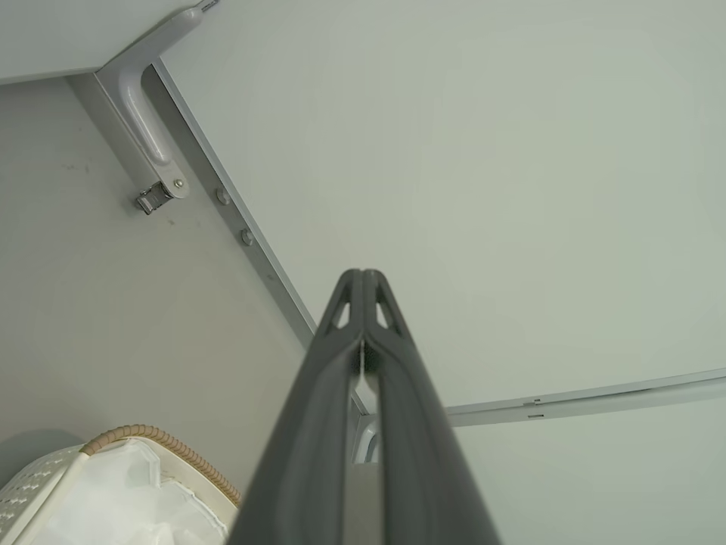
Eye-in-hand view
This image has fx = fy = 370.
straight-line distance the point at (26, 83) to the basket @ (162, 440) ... 0.505 metres
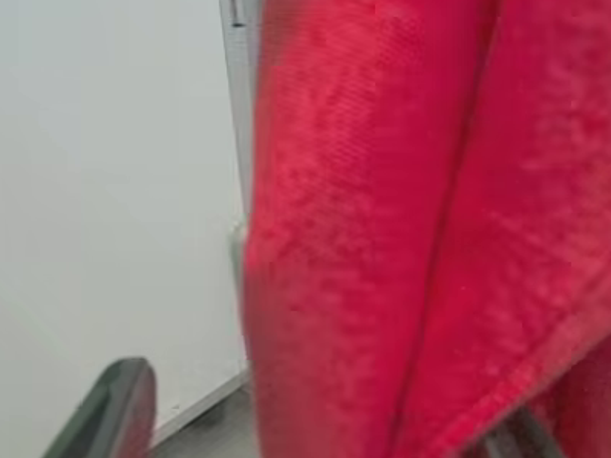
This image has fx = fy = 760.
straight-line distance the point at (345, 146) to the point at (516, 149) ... 0.019 metres
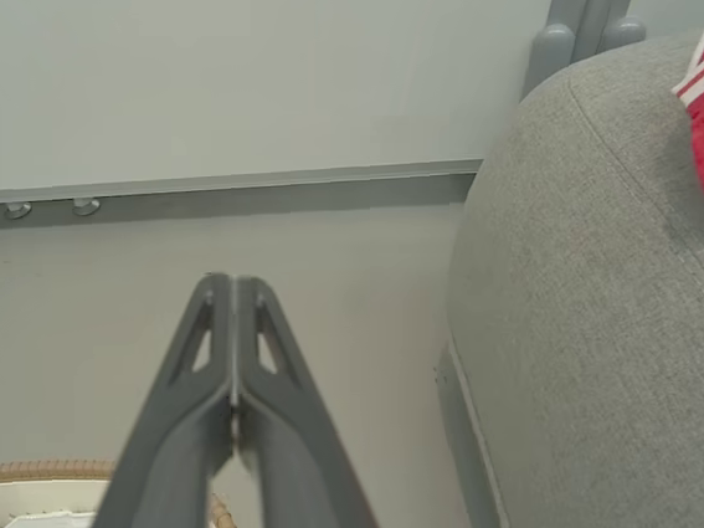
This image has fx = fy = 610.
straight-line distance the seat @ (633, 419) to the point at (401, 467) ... 0.307 metres
